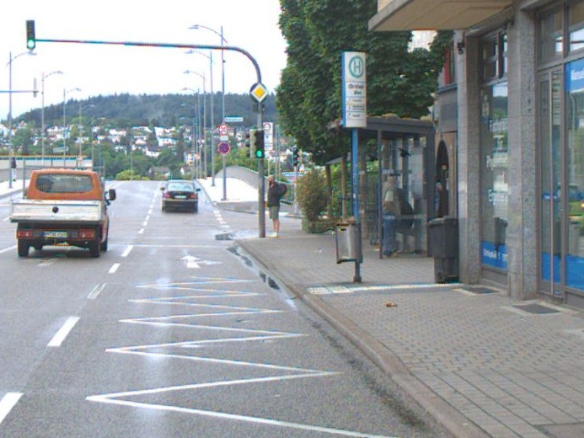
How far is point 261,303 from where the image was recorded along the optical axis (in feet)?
61.7

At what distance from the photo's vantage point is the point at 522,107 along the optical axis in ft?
55.2

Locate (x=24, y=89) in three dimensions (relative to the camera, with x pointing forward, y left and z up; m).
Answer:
(66.37, 13.18, 6.08)

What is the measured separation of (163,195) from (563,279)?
47.2 metres

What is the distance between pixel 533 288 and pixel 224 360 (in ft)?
19.0

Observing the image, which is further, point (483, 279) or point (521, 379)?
point (483, 279)

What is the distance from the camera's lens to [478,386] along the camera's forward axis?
10.5 metres

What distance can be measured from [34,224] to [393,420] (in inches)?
850

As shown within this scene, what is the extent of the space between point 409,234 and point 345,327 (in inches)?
528

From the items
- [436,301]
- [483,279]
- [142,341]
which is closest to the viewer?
[142,341]

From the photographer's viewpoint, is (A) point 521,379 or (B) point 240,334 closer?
(A) point 521,379

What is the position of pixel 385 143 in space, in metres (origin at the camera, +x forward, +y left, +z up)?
(33.62, -2.29, 1.77)

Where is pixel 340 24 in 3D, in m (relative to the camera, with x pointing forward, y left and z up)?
(33.54, -1.20, 4.57)

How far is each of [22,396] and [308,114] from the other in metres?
31.7

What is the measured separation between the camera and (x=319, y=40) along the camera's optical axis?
3820 cm

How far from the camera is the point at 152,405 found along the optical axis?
9.83 metres

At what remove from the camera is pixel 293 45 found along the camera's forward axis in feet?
125

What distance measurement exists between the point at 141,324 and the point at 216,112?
54.9 meters

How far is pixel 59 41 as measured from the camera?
4072 cm

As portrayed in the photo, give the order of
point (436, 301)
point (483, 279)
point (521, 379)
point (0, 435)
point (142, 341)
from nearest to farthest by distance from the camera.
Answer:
point (0, 435)
point (521, 379)
point (142, 341)
point (436, 301)
point (483, 279)

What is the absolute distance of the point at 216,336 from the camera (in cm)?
1423

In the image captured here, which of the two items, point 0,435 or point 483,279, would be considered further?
point 483,279

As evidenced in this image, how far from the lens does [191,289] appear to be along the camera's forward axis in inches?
839
